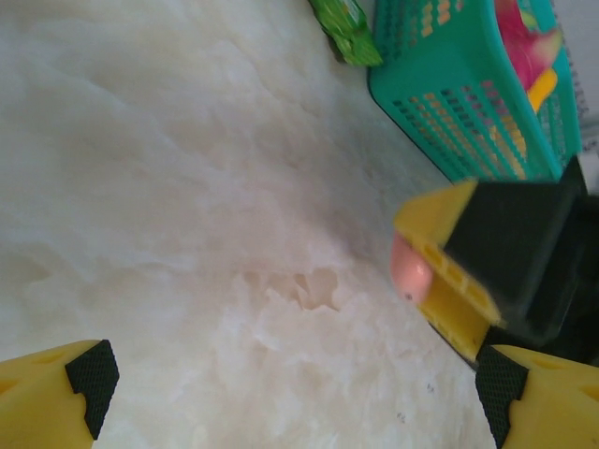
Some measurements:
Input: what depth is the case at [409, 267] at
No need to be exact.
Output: 0.17 meters
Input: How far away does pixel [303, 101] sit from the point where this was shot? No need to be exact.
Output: 0.24 meters
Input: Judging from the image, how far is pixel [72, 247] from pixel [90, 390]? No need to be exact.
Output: 0.07 meters
